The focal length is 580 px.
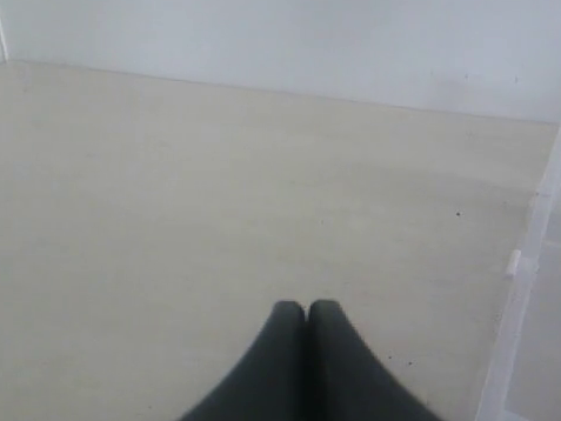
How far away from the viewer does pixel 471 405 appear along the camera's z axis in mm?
259

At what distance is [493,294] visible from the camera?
12.64 inches

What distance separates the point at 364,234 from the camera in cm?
36.1

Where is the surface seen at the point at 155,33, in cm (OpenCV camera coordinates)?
(-10.8, -15.5, 51.5)

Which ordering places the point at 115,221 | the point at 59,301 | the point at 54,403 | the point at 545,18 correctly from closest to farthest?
the point at 54,403 → the point at 59,301 → the point at 115,221 → the point at 545,18

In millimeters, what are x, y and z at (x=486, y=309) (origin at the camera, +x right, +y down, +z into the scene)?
(112, 54, 311)

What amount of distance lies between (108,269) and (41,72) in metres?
0.294

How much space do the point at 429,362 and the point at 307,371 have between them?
206mm

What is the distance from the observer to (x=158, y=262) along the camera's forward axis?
334mm

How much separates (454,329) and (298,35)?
29.5cm

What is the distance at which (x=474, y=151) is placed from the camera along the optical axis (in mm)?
459

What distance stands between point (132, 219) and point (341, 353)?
296 millimetres

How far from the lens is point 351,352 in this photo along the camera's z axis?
91 millimetres

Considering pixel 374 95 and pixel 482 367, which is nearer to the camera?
pixel 482 367

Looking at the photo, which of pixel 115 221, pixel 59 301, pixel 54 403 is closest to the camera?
pixel 54 403

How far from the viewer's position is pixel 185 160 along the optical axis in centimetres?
42.8

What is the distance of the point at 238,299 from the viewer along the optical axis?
12.30 inches

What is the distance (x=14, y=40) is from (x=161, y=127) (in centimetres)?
18.9

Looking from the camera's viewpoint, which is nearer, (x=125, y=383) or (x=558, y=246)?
(x=125, y=383)

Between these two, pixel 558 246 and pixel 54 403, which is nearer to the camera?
pixel 54 403

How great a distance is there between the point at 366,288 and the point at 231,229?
9.4 cm

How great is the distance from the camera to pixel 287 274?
329 millimetres

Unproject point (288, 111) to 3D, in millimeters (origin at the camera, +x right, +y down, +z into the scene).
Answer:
(7, -87, 504)
